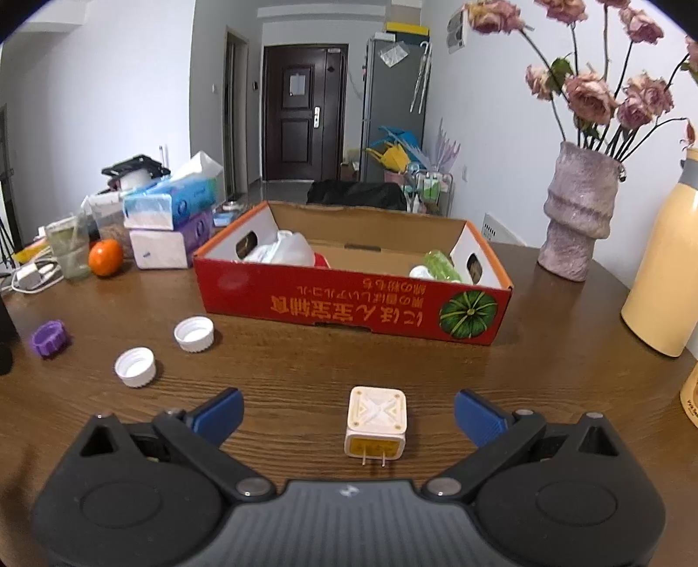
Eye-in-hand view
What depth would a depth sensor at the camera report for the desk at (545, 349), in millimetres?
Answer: 332
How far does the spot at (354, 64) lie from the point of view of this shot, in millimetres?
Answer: 3554
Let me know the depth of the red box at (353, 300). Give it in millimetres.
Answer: 319
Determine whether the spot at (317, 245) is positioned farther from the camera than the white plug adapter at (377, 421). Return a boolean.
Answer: true
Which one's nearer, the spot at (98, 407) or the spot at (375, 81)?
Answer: spot at (98, 407)
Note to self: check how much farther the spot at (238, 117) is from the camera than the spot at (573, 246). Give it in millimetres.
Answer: 2842
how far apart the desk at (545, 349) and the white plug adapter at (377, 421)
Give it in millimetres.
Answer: 246
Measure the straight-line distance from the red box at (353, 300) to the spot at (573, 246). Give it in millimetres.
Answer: 438
